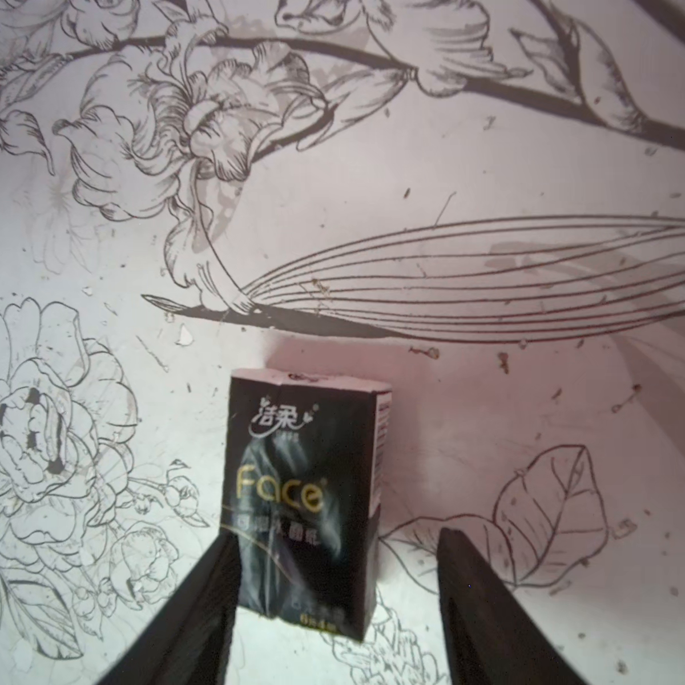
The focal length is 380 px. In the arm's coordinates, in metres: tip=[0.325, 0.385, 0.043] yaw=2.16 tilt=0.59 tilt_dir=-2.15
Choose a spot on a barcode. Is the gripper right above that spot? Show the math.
Barcode: pixel (385, 398)
Going straight down, the gripper lands at: (347, 543)
Offset right in the picture ≈ 0.008 m
Offset up in the picture ≈ 0.035 m
Picture right, in the arm's axes = (cos(yaw), sin(yaw)) = (cos(2.16), sin(2.16)) = (-0.556, 0.831)
Picture up, in the arm's axes = (-sin(yaw), cos(yaw)) = (-0.831, -0.556)
Move = offset right × picture right + offset up × picture up = 0.008 × (-0.556, 0.831) + 0.035 × (-0.831, -0.556) = (-0.034, -0.013) m
Goal = tip + move = (0.325, 0.385) + (-0.034, -0.013) = (0.291, 0.372) m
Length of the move = √((-0.034)² + (-0.013)²) = 0.036 m
Lined up (within 0.02 m)? 0.036 ≥ 0.02, so no
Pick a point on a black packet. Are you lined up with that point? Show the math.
Black packet: pixel (305, 424)
Going straight down, the gripper lands at: (347, 543)
Offset right in the picture ≈ -0.012 m
Offset up in the picture ≈ 0.029 m
Picture right, in the arm's axes = (cos(yaw), sin(yaw)) = (cos(2.16), sin(2.16)) = (-0.556, 0.831)
Picture up, in the arm's axes = (-sin(yaw), cos(yaw)) = (-0.831, -0.556)
Move = offset right × picture right + offset up × picture up = -0.012 × (-0.556, 0.831) + 0.029 × (-0.831, -0.556) = (-0.017, -0.026) m
Goal = tip + move = (0.325, 0.385) + (-0.017, -0.026) = (0.308, 0.359) m
Length of the move = √((-0.017)² + (-0.026)²) = 0.031 m
Lined up (within 0.02 m)? 0.031 ≥ 0.02, so no
